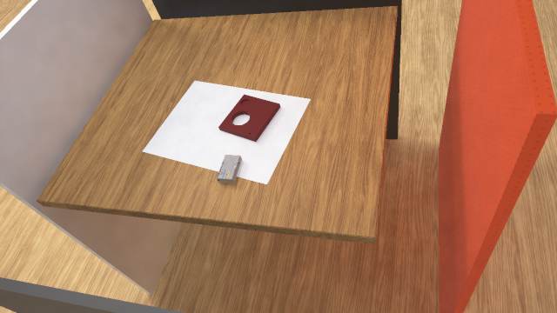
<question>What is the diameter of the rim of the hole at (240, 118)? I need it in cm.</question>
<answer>5 centimetres.</answer>
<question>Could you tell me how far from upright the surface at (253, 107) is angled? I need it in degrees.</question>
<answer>89°.</answer>
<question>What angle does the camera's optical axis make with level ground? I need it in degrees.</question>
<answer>50°.</answer>
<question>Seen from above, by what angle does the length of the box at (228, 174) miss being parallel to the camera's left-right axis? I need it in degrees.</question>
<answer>77°.</answer>
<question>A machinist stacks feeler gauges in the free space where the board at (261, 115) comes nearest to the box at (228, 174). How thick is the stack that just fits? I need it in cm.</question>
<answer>6 centimetres.</answer>
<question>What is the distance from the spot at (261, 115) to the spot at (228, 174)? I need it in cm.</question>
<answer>19 centimetres.</answer>
